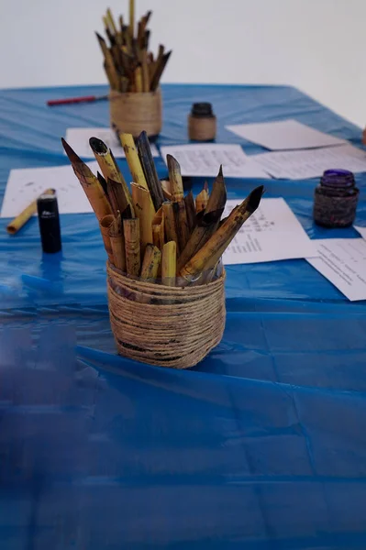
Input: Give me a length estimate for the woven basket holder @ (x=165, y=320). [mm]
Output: roughly 98 millimetres
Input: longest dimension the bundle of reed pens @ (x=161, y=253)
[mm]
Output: roughly 200 millimetres
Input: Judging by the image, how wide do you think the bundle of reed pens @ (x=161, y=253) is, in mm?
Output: roughly 134 millimetres
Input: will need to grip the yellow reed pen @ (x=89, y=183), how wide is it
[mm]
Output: roughly 13 millimetres
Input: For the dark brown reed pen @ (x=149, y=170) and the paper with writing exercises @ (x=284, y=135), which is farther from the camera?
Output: the paper with writing exercises
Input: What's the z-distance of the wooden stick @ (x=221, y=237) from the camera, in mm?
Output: roughly 701 millimetres
